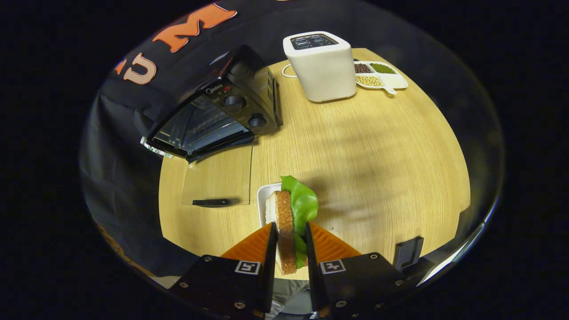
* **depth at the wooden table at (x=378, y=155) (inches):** 9.4
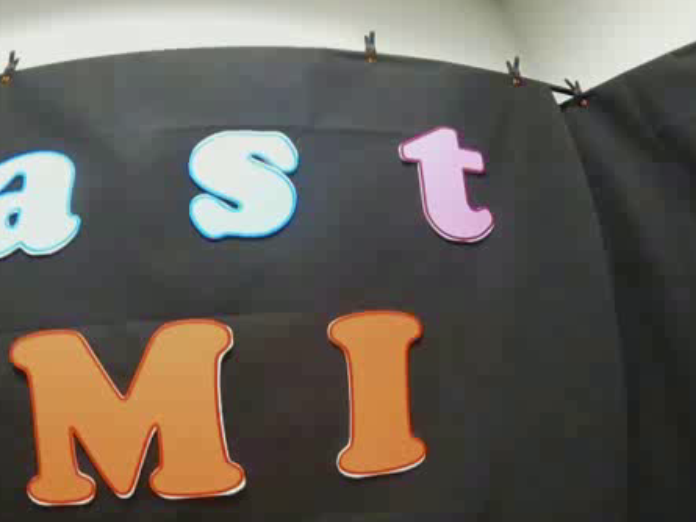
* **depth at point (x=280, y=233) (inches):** 33.4
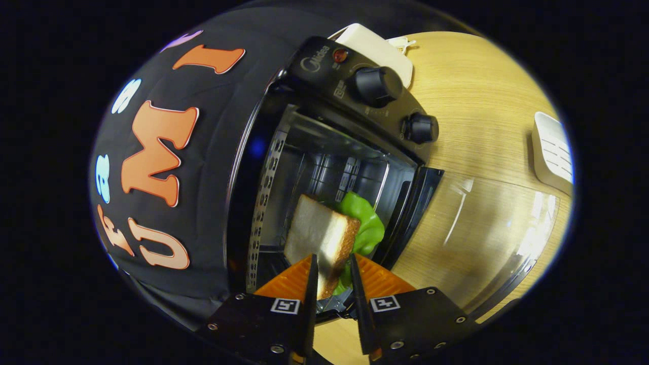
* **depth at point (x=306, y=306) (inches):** 2.5
